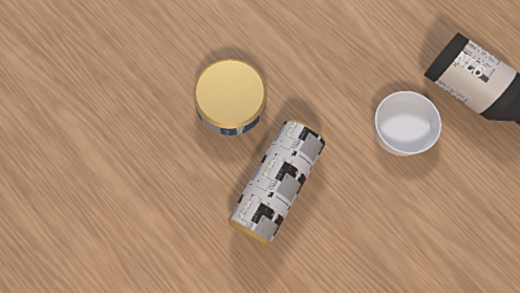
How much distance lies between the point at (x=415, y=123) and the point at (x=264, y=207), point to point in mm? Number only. 218
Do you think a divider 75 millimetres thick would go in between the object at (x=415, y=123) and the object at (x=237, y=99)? Yep
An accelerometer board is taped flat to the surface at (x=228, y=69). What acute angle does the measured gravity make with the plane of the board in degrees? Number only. 90
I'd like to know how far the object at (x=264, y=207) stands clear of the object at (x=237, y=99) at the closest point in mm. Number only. 27
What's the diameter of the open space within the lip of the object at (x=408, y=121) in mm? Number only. 72
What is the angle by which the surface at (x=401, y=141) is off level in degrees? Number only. 0
